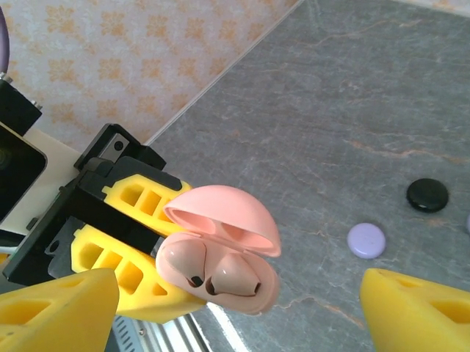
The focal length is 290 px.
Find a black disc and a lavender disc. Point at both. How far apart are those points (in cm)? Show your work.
Black disc: pixel (428, 194), depth ≈ 38.4 cm
Lavender disc: pixel (366, 240), depth ≈ 38.9 cm
Difference across the image ≈ 10.4 cm
Depth difference = 38.9 − 38.4 = 0.5 cm
Straight-line distance = √(difference across the image² + depth difference²) = √(10.4² + 0.5²) = 10.4 cm
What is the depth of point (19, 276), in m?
0.134
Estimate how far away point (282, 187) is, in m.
0.502
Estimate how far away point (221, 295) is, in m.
0.102
